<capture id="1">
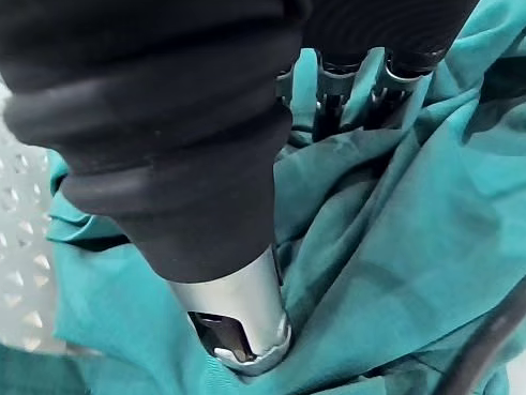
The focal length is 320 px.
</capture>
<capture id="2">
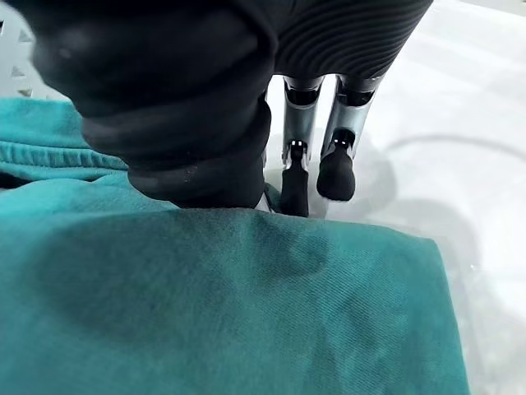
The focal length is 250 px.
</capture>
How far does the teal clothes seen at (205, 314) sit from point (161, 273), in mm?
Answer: 16 mm
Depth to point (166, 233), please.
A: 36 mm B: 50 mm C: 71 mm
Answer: C: 71 mm
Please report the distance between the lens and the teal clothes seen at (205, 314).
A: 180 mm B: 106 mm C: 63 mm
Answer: C: 63 mm
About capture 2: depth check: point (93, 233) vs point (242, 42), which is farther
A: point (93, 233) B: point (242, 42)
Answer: A: point (93, 233)
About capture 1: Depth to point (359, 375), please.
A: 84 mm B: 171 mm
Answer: A: 84 mm
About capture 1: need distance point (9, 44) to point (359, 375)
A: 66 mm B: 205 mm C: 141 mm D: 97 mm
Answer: D: 97 mm
